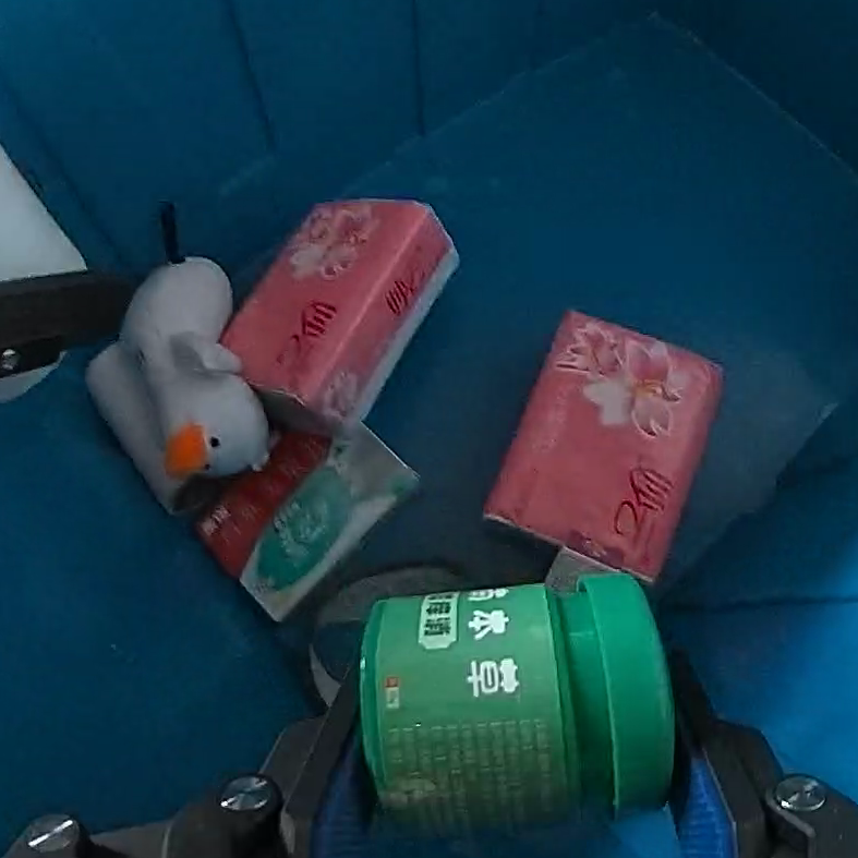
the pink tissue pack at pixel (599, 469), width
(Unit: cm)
8.5
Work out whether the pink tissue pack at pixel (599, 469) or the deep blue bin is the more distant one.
deep blue bin
